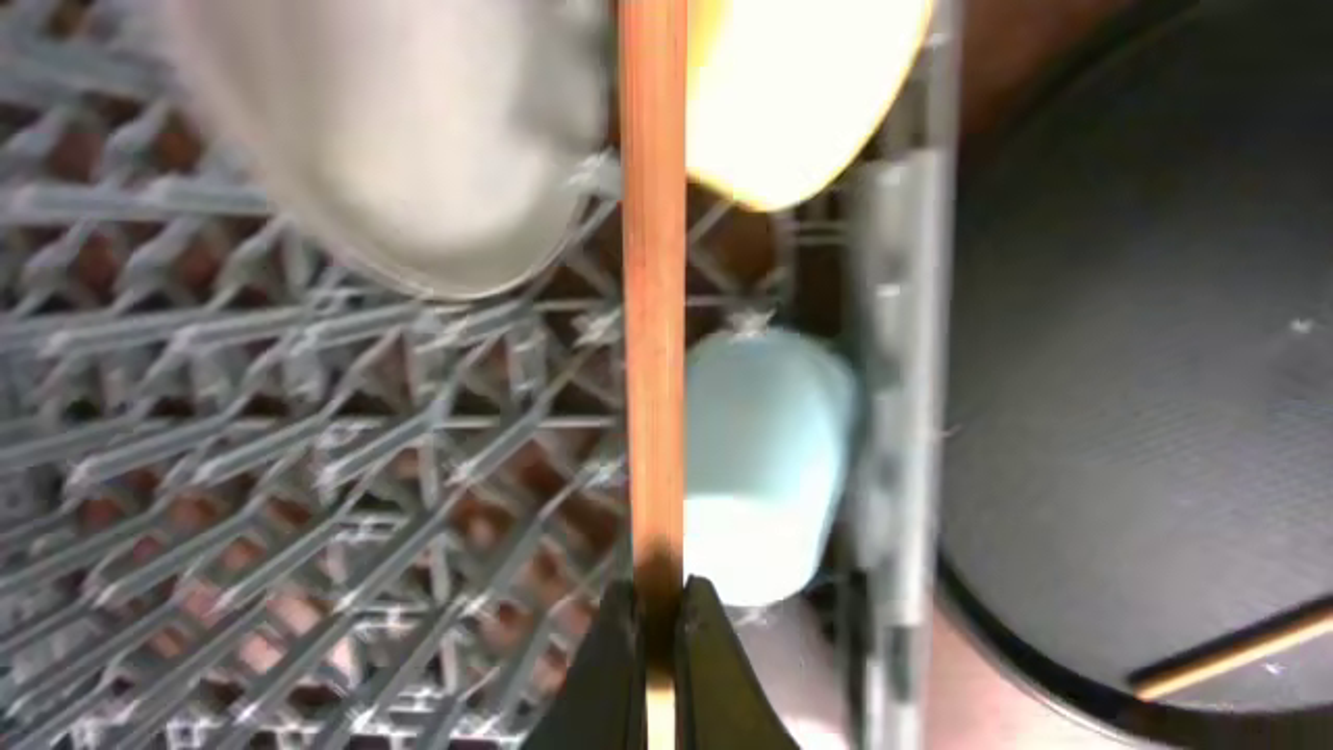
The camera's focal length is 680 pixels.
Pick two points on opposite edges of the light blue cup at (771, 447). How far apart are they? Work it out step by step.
Actual span ≈ 10.2 cm
Opposite edges: (771, 326), (771, 605)
Span in pixels = 605 − 326 = 279 px
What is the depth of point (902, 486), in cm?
22.7
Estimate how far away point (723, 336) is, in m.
0.266
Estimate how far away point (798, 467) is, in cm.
22.2
